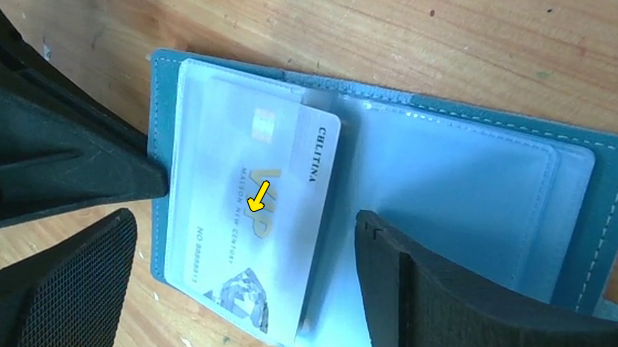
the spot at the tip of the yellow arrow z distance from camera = 16.6 cm
